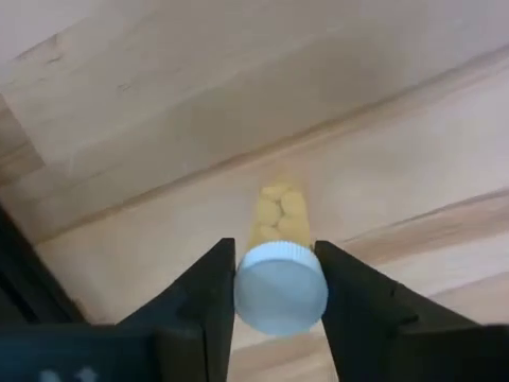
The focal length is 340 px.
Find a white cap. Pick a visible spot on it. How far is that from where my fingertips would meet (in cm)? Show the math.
Where the fingertips would meet: at (276, 254), depth: about 11.0 cm
White cap: at (280, 282), depth: about 8.6 cm
Forward = object depth - fingertip depth = 8.6 - 11.0 = -2.4 cm
Right of the fingertips: about -0.1 cm
Down from the fingertips: about 0.3 cm
Straight-line distance = sqrt(forward^2 + right^2 + down^2) = sqrt((-2.4)^2 + (-0.1)^2 + 0.3^2) = 2.4 cm
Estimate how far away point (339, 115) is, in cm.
15.1
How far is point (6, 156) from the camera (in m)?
0.164
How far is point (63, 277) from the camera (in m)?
0.190
